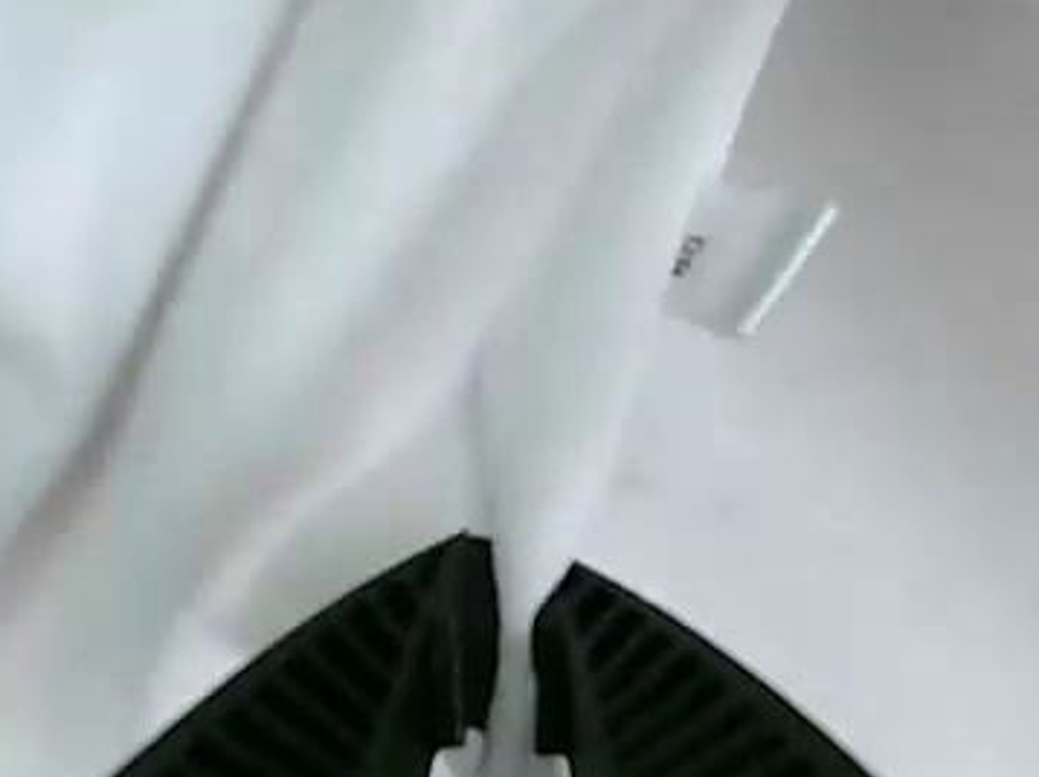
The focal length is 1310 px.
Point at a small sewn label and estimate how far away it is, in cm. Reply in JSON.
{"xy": [753, 253], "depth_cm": 18.3}
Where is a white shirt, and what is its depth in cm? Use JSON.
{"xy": [82, 134], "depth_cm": 15.8}
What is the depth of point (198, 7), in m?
0.151
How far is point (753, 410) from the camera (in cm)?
19.3
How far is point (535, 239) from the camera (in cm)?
16.0
